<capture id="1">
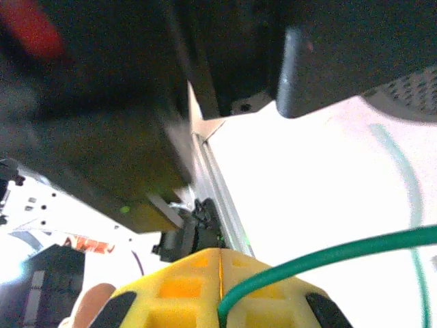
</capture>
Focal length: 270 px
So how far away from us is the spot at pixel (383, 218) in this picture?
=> about 13.2 inches
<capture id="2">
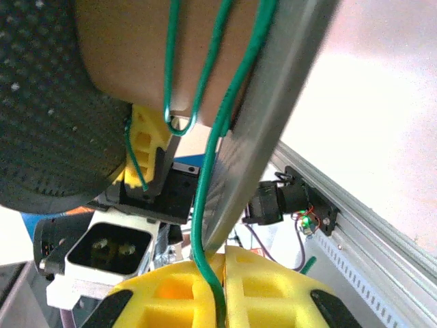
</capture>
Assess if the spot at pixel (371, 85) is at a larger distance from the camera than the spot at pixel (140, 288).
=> yes
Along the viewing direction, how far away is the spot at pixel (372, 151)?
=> about 15.4 inches
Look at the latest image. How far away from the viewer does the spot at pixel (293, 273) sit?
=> about 2.8 inches
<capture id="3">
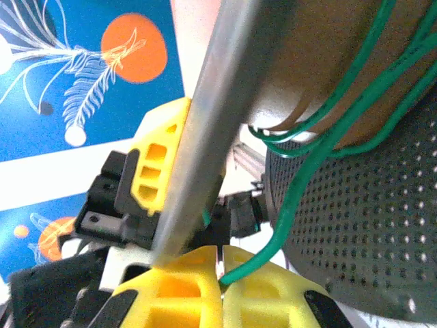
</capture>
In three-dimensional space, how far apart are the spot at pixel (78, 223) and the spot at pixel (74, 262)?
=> about 2.1 inches
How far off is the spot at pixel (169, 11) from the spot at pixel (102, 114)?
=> about 12.3 inches
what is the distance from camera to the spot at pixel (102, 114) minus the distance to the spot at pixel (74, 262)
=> about 20.0 inches
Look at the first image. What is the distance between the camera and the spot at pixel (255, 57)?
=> about 2.1 inches
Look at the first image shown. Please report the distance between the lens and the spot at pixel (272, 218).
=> about 17.7 inches
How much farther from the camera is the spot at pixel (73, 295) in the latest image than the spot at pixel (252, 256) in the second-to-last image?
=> 4.4 inches
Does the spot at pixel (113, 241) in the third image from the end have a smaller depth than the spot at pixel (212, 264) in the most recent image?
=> no
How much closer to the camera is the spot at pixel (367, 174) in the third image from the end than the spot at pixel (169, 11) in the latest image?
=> 12.1 inches
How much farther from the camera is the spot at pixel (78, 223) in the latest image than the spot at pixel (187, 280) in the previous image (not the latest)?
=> 3.7 inches
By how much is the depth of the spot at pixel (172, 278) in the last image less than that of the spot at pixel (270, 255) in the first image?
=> 14.0 inches
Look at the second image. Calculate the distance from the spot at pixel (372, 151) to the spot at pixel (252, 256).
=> about 15.0 inches
